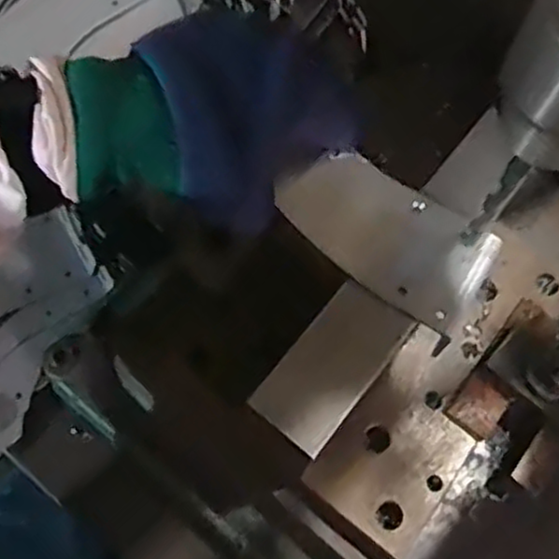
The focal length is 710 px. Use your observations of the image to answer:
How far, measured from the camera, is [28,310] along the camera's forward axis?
503mm

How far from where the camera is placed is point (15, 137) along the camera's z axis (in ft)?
1.026

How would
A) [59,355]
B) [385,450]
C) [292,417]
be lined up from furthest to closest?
[59,355] > [385,450] > [292,417]

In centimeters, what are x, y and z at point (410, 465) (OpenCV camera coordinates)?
(7.5, 10.7, 41.0)

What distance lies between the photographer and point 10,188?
1.026ft

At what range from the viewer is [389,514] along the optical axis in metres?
0.403

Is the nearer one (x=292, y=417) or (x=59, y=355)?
(x=292, y=417)

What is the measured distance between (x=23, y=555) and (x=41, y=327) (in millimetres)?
235

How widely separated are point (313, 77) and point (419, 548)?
0.273 metres

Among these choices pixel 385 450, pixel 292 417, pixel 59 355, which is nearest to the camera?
pixel 292 417

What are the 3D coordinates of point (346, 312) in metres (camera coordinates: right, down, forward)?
(0.032, 0.016, 0.343)

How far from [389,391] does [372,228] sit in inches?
4.64

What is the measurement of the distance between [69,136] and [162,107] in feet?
0.145

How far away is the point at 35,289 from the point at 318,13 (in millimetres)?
300

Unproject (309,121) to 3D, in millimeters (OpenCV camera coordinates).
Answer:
(15, -81, 356)

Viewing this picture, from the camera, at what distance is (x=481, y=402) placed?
0.426 meters

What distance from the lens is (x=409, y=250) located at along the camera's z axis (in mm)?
354

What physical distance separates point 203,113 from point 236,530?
0.869ft

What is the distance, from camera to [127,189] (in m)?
0.508

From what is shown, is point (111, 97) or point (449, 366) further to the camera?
point (449, 366)

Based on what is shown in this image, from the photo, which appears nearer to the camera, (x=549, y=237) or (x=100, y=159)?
(x=100, y=159)

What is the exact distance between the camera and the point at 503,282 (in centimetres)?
45.5

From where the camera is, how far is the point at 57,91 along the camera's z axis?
32.1 cm
